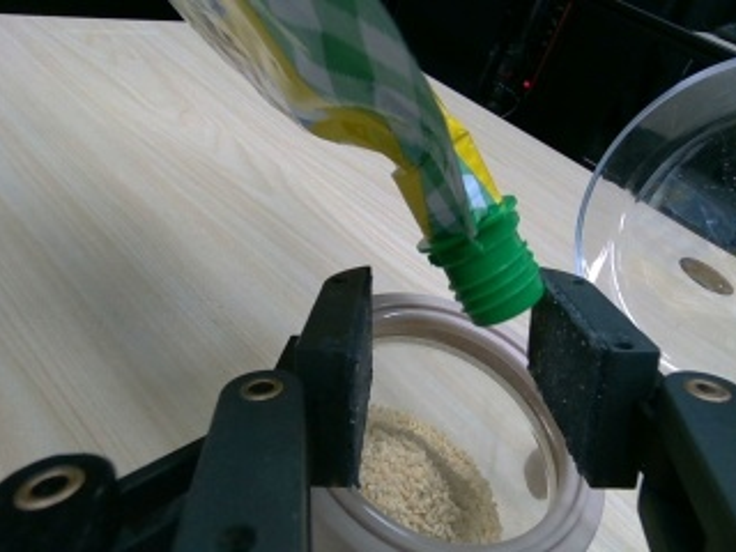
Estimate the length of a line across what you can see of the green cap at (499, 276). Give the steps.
Physical size ≈ 1.7 cm
Edge pixels: (476, 235), (519, 311)
Size in pixels = sqrt((519 - 476)^2 + (311 - 235)^2) = 87 px
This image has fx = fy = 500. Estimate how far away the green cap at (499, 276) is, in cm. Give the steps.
Depth = focal length * physical size / size in pixels = 500 * 1.7 / 87 = 9.8 cm
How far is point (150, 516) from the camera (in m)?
0.06
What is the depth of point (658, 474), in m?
0.07
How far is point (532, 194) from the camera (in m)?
0.45
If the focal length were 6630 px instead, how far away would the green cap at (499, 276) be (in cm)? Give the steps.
Depth = focal length * physical size / size in pixels = 6630 * 1.7 / 87 = 129.6 cm
